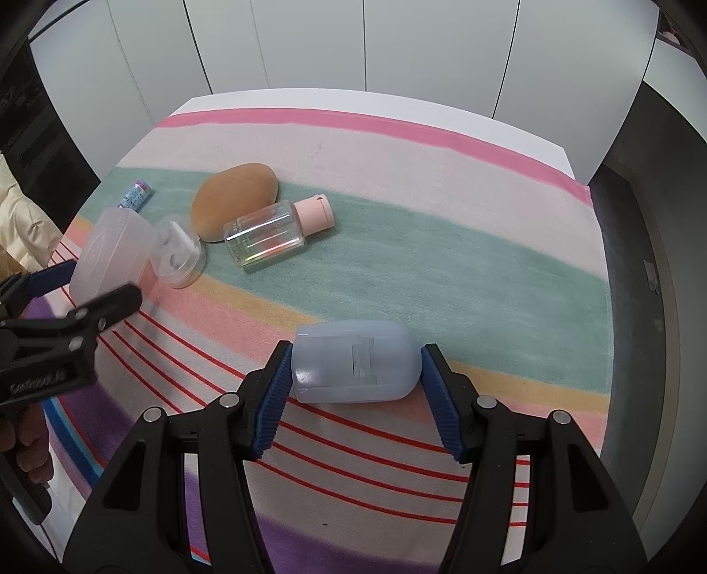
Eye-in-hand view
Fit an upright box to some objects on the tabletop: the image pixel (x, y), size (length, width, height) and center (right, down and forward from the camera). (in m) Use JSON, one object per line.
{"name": "clear bottle pink cap", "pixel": [315, 213], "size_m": [0.018, 0.015, 0.023], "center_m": [-0.021, -0.037, 0.150]}

